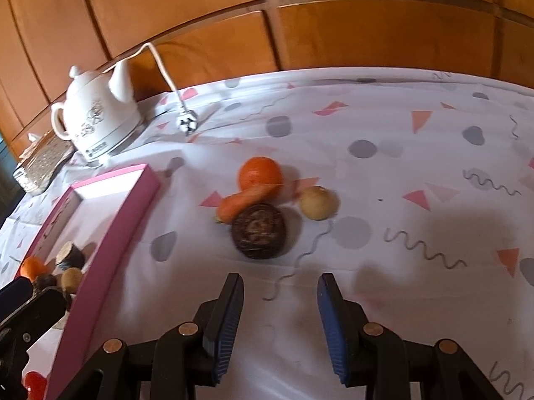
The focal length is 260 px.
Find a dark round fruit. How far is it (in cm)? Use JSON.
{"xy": [258, 229], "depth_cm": 17.9}
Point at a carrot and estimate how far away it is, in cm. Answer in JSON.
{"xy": [235, 203], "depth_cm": 20.1}
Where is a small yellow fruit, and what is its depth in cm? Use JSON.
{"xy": [317, 201], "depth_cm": 19.4}
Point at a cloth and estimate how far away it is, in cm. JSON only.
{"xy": [475, 225], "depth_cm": 16.4}
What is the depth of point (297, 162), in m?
0.254
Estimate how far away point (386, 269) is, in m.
0.160
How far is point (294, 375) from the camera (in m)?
0.125
